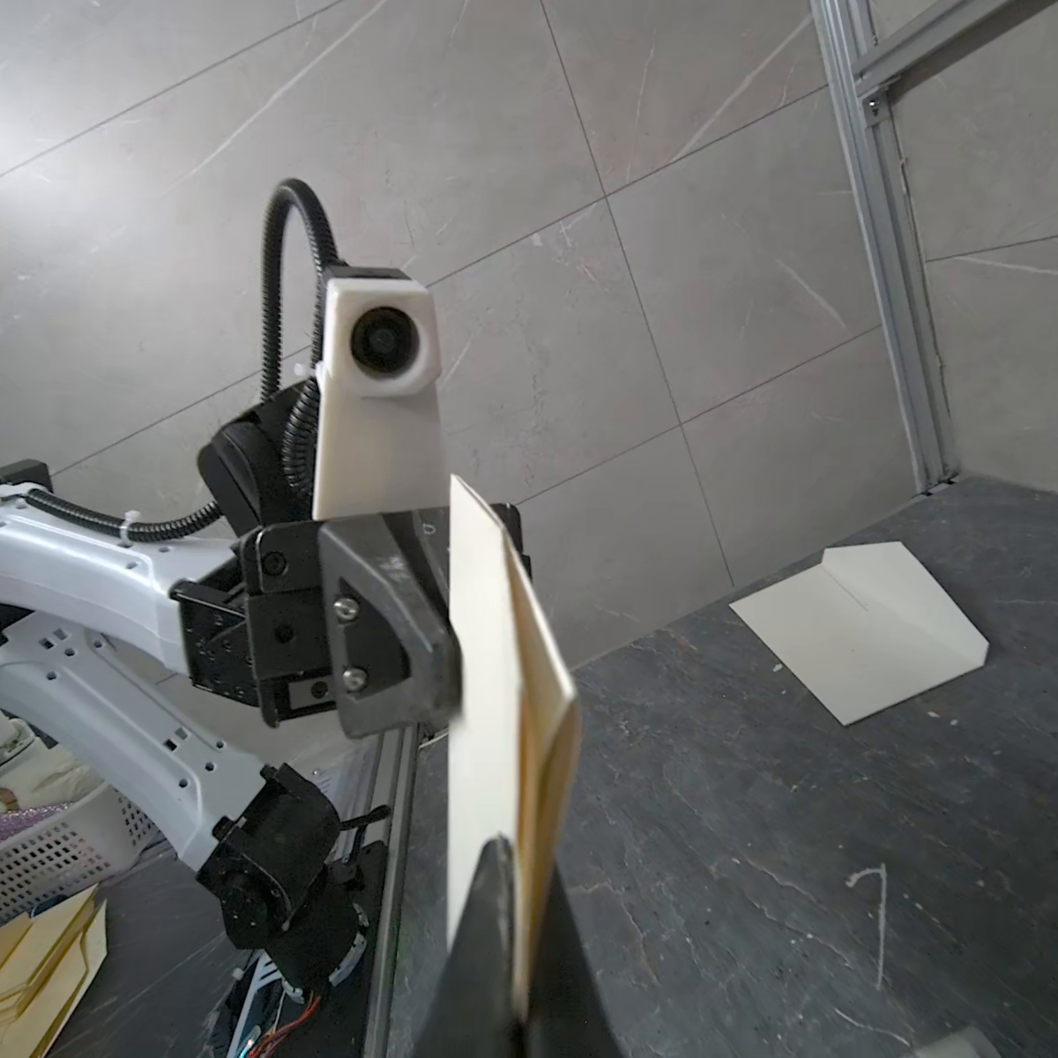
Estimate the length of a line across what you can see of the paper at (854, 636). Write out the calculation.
Actual size ≈ 13.7 cm
Edge pixels: (802, 681), (928, 573)
Apparent size = sqrt((928 - 802)^2 + (681 - 573)^2) = 166 px
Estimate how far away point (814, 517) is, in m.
0.765
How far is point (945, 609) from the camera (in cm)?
48.0
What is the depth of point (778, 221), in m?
0.677
